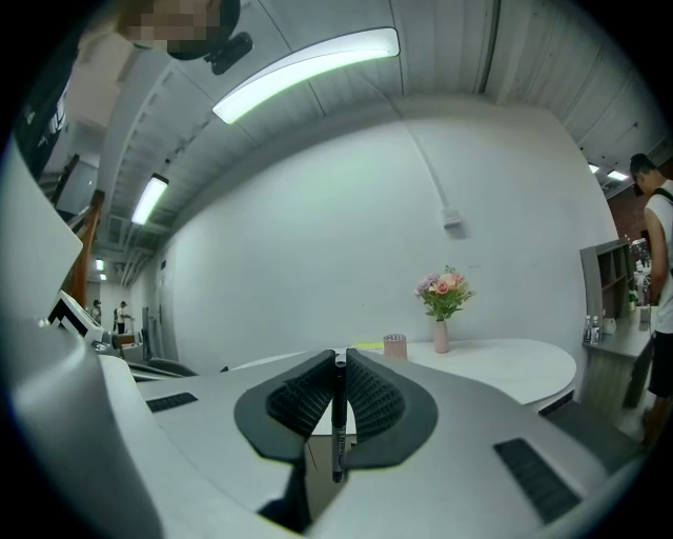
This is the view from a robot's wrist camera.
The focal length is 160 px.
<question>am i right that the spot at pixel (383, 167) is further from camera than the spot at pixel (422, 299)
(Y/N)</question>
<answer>Y</answer>
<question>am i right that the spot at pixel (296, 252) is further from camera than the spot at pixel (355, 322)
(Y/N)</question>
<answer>Y</answer>
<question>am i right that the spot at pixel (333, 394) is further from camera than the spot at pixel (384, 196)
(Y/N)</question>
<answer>N</answer>
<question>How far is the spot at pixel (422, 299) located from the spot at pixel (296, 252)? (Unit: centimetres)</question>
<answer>Roughly 78.8 centimeters</answer>
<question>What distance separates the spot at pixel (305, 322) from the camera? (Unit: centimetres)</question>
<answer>Roughly 91.6 centimeters</answer>
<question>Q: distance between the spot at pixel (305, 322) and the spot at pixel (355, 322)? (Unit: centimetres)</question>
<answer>Roughly 30.8 centimeters</answer>
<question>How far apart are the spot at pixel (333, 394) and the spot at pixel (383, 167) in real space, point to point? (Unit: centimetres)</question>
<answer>Roughly 112.2 centimeters</answer>
